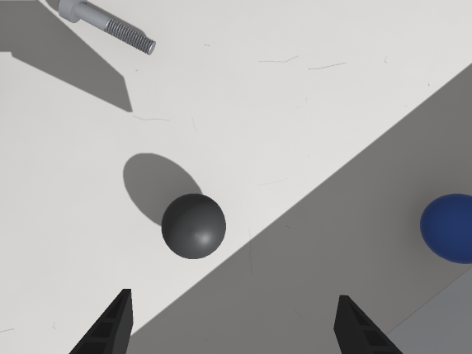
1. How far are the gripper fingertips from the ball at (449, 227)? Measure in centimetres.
15.0cm
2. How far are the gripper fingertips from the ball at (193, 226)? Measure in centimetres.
7.0cm
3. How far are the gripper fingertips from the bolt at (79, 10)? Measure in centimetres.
19.4cm
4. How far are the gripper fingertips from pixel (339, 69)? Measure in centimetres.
17.4cm
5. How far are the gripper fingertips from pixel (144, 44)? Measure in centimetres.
16.4cm
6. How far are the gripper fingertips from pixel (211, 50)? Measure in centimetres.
16.5cm
